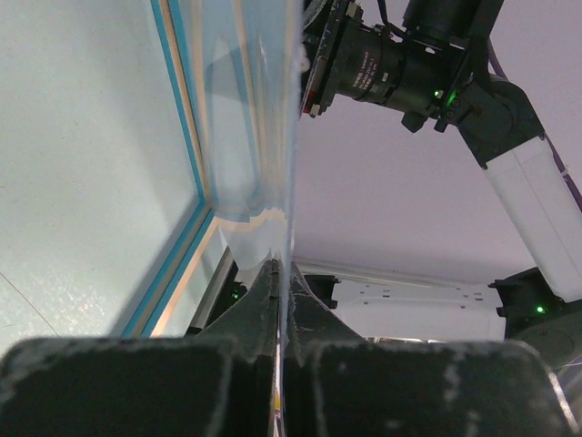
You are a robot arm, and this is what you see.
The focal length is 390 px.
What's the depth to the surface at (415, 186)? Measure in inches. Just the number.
28.7
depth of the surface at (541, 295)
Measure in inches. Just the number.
16.7
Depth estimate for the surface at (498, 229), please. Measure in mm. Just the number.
758
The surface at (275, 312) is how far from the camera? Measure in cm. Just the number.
9.3
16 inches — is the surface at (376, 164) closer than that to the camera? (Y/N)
N
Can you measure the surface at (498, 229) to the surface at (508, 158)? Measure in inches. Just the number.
18.1
